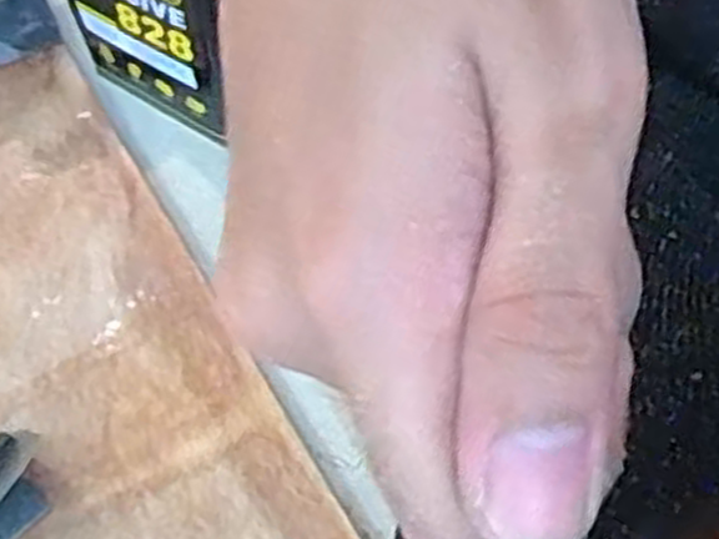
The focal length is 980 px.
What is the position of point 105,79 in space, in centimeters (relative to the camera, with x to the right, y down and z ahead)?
(-20.6, -15.5, 81.2)

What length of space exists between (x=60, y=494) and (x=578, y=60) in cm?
58.4

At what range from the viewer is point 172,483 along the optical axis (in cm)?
63.3

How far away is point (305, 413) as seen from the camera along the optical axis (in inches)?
26.37

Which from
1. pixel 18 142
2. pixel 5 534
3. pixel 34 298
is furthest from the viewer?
pixel 18 142

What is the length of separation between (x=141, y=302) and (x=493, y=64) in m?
0.609

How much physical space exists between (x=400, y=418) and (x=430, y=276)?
0.018 meters

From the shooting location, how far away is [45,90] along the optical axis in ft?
2.675

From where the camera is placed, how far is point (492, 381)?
0.377 ft

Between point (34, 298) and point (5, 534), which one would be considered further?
point (34, 298)

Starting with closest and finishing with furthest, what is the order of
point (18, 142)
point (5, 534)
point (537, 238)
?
point (537, 238) < point (5, 534) < point (18, 142)

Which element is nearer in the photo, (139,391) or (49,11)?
(139,391)

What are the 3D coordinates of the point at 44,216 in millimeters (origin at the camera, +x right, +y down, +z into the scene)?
(-236, -40, 749)

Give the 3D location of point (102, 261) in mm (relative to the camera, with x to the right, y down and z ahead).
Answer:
(-186, -6, 722)

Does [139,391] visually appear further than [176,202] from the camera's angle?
No

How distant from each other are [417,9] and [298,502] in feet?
1.743

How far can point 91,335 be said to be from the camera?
0.690m

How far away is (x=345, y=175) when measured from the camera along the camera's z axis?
0.407 ft

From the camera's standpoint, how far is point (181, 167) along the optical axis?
0.779 metres

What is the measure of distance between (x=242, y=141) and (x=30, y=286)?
618 millimetres

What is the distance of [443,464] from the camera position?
12.0 cm

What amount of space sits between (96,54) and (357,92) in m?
0.743

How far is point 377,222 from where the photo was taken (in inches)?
4.72
